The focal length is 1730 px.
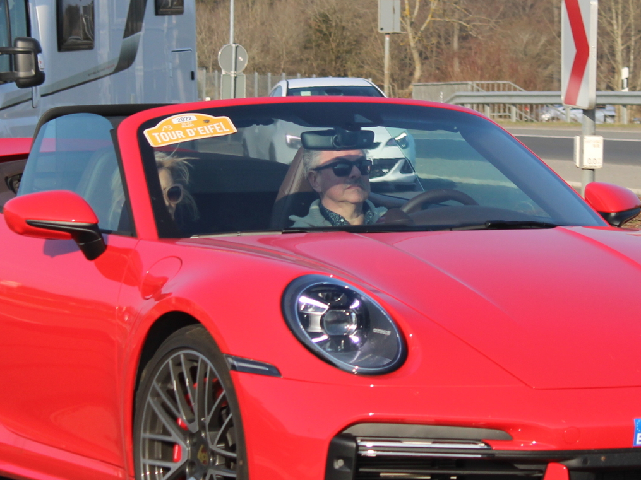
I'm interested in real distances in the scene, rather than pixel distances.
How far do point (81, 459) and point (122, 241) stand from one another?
2.24 feet

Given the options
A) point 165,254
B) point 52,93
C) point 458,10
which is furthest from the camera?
point 458,10

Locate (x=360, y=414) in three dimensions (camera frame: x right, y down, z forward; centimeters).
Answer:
(10, 44, 432)

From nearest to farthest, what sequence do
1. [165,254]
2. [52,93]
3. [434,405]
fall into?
[434,405] → [165,254] → [52,93]

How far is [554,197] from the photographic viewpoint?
580 cm

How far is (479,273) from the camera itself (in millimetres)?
4828

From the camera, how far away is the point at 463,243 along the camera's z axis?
16.8 ft

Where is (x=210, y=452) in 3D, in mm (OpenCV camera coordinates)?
(-295, 577, 4735)

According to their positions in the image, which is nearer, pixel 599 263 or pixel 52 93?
pixel 599 263

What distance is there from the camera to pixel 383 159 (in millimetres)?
5675

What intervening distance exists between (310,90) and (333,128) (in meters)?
20.1

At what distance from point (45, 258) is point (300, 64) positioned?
2766 inches

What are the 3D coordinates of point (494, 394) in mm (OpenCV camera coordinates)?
(437, 389, 4323)

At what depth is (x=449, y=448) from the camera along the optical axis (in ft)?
14.0

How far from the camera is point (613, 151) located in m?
34.6

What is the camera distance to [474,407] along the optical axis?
4301mm

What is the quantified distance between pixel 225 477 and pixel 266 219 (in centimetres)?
103

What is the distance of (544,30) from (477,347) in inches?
2960

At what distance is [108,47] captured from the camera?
1849cm

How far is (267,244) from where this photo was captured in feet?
16.7

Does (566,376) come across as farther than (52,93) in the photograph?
No

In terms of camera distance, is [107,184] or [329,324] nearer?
[329,324]

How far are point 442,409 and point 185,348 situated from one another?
2.77 feet
